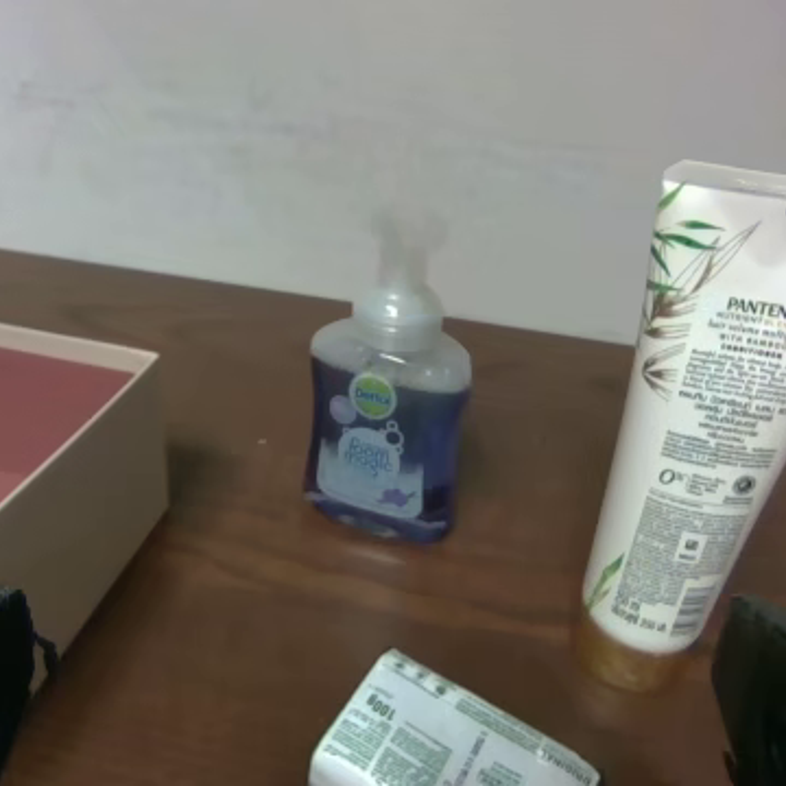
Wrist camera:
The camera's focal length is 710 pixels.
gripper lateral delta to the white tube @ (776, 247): right: 12.6 centimetres
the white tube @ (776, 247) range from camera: 21.8 centimetres
